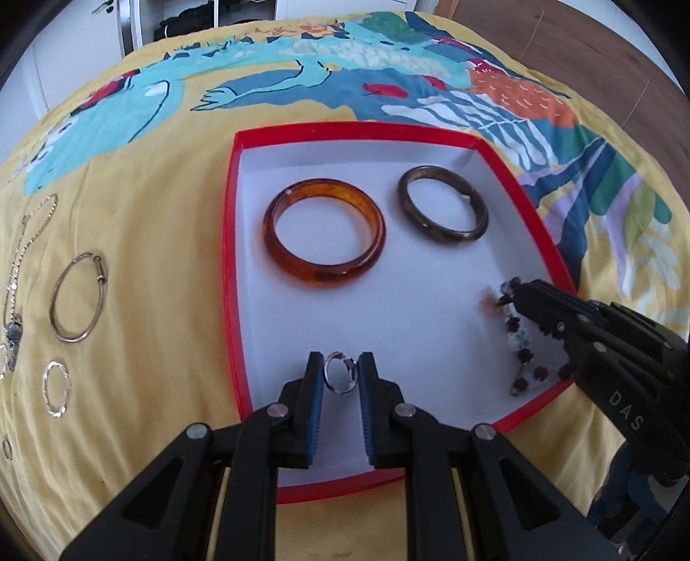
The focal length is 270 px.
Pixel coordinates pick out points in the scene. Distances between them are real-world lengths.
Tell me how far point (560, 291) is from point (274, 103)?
29.9 cm

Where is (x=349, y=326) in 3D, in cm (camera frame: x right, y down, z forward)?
(0.4, 1.9, 13.8)

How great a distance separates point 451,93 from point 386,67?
117 mm

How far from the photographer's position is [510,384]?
136mm

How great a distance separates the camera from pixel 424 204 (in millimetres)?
182

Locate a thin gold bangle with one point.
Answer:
[77,297]

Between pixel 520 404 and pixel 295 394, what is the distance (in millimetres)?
142

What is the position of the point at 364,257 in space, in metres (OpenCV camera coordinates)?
(0.013, -0.018, 0.146)

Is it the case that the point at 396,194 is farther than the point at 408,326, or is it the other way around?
the point at 396,194

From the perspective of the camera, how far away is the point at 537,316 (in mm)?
125

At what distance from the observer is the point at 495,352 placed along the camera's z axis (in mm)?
143

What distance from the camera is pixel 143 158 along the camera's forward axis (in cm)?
17.0

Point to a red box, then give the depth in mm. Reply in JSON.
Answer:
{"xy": [233, 207], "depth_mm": 125}

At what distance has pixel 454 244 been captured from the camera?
17.1 cm

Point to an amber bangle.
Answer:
(324,228)

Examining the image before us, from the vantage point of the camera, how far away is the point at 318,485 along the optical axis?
3.38 inches

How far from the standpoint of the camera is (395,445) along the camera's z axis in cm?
6.5

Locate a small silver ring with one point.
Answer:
[340,373]

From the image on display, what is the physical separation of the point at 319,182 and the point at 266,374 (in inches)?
4.79

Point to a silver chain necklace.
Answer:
[26,241]

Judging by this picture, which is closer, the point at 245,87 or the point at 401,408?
the point at 401,408

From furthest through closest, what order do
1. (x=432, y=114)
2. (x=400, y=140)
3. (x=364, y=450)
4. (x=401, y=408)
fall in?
(x=432, y=114)
(x=400, y=140)
(x=364, y=450)
(x=401, y=408)

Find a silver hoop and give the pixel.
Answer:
(56, 388)
